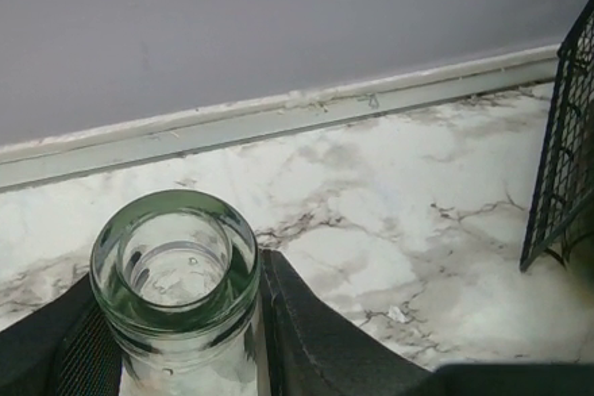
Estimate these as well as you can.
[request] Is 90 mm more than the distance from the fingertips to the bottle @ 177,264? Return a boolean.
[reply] True
